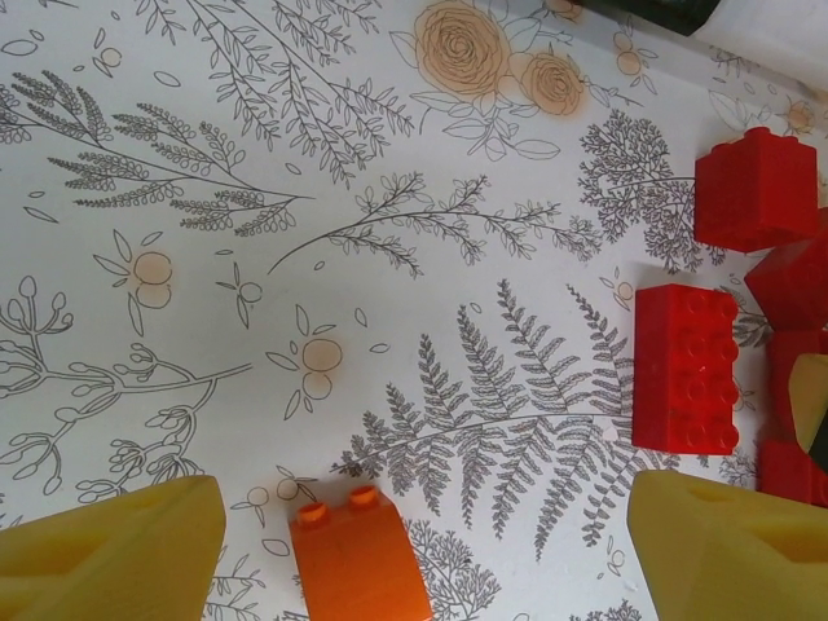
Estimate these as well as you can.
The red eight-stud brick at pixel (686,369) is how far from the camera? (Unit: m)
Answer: ~0.189m
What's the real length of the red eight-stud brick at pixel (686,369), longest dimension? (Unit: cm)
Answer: ~6.2cm
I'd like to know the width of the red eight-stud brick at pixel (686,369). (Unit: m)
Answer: ~0.036m
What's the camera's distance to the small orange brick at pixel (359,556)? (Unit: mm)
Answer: ~139mm
